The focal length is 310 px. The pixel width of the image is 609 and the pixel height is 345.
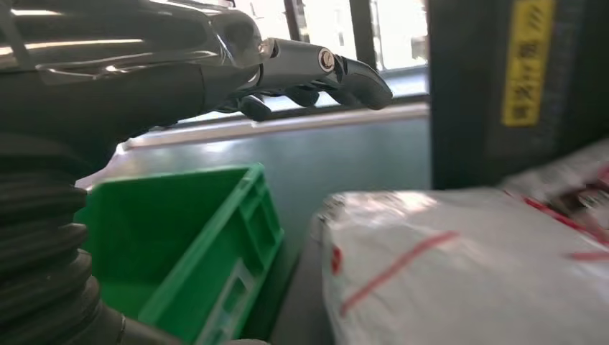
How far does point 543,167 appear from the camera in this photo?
0.781ft
